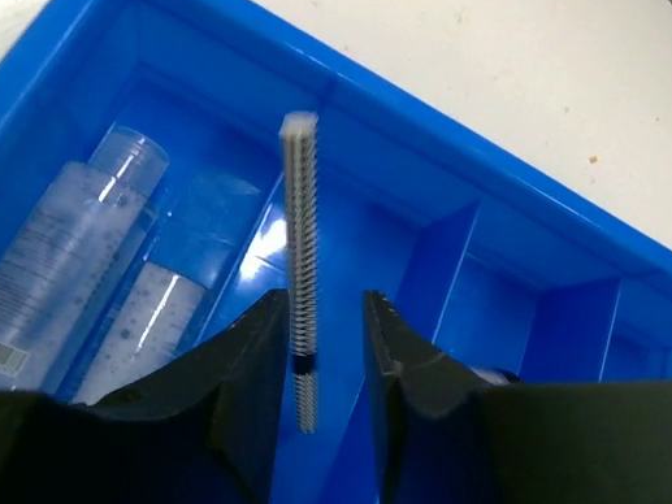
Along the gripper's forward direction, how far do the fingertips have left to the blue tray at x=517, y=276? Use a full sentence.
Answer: The forward offset of the blue tray at x=517, y=276 from the gripper's fingertips along the approach axis is 7.6 centimeters.
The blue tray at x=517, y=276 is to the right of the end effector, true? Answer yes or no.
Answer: yes
